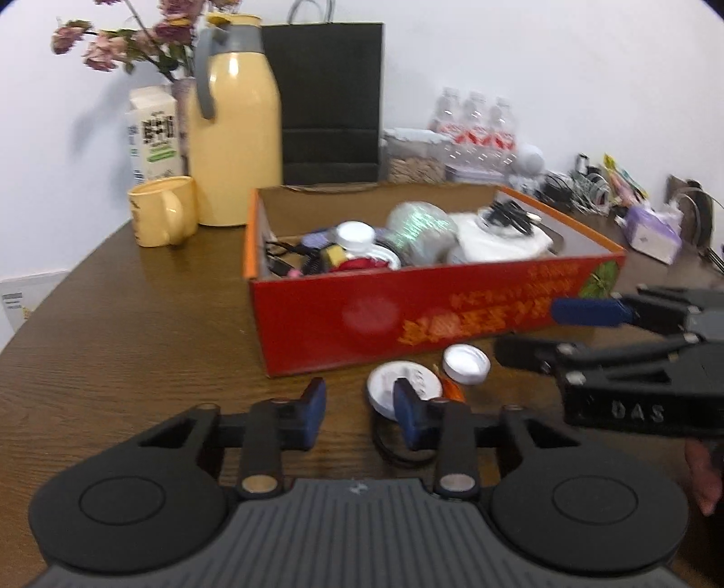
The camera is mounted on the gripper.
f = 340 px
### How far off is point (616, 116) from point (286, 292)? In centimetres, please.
Approximately 102.5 centimetres.

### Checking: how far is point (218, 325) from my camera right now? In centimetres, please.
25.1 centimetres.

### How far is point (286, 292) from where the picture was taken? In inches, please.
Roughly 6.8 inches from the viewpoint.

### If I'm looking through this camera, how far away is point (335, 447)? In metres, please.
0.166 metres, roughly.

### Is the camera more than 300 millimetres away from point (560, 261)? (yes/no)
No.

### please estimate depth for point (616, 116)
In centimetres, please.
Its depth is about 63.1 centimetres.

